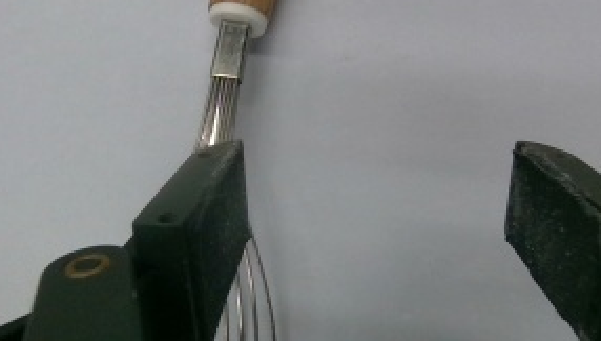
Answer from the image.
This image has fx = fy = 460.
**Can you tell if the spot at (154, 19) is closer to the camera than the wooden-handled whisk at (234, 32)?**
Nope

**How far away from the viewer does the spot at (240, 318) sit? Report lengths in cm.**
Close to 15.3 cm.

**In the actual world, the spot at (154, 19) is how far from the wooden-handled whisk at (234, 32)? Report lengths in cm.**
My estimate is 4.6 cm.

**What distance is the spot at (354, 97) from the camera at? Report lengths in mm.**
Looks like 161 mm.

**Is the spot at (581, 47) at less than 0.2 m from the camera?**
Yep

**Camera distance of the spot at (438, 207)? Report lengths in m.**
About 0.148 m from the camera.

